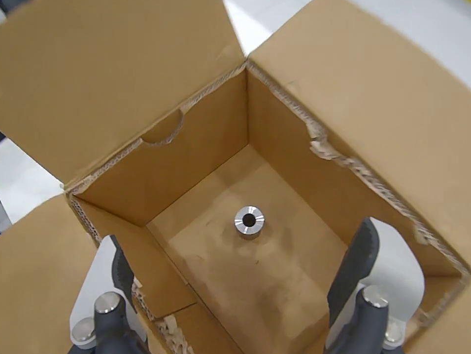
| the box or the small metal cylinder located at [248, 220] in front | the box |
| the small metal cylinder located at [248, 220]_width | 41 millimetres |
